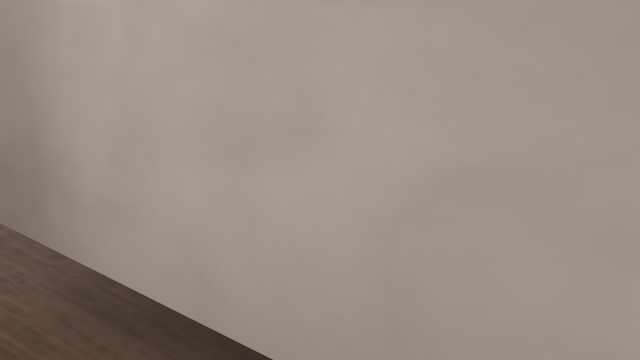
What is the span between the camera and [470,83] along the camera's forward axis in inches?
25.60

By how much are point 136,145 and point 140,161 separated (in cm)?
3.1

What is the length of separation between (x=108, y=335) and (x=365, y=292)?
0.843m

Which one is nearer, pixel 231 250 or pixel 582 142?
pixel 582 142

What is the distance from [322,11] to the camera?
0.723 m

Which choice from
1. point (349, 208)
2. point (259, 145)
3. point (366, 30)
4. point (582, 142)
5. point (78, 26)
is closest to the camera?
point (582, 142)

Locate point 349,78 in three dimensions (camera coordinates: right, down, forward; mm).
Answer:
(41, -143, 730)

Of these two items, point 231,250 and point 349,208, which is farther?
point 231,250

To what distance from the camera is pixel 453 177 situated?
0.694 m

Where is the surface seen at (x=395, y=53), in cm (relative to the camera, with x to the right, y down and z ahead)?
(10.0, -16.7, 68.8)

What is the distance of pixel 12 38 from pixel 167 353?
0.806m

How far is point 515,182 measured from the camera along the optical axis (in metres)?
0.655

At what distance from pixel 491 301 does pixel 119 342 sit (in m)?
0.993

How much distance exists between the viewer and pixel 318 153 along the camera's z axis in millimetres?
789

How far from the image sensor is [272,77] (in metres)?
0.794

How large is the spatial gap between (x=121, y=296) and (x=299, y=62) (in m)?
1.049

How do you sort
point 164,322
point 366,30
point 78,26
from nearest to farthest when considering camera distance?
point 366,30, point 78,26, point 164,322

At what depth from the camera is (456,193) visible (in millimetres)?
698

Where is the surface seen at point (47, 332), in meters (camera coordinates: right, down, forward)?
(-0.697, 0.390, 1.329)

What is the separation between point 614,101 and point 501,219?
0.634 ft

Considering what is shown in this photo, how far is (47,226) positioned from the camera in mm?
1214

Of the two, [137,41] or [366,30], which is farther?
[137,41]

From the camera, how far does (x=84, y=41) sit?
98.1cm
